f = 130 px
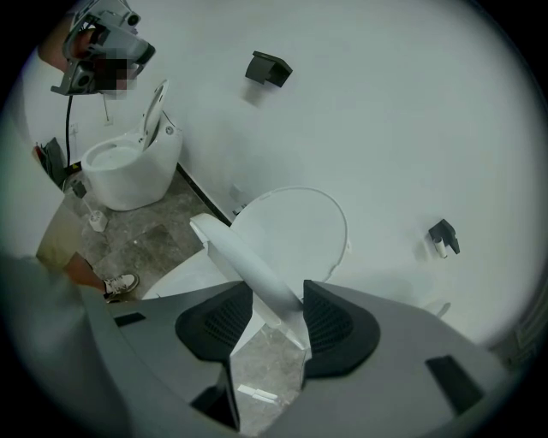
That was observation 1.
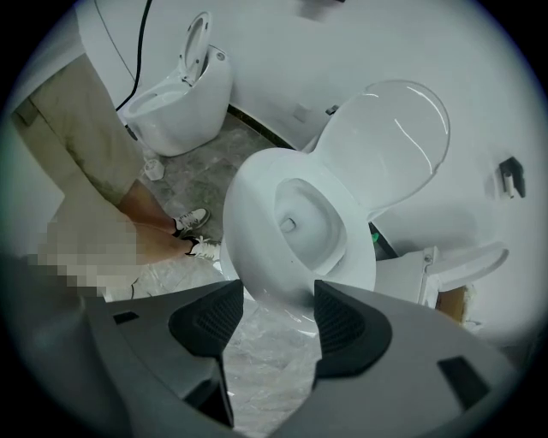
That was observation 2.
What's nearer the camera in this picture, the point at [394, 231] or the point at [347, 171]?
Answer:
point at [347, 171]
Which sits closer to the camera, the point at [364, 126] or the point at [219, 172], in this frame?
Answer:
point at [364, 126]
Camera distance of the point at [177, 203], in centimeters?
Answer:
67.1
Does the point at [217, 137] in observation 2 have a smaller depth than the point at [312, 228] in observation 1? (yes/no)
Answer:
no
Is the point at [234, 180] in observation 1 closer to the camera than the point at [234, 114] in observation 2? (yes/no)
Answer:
yes
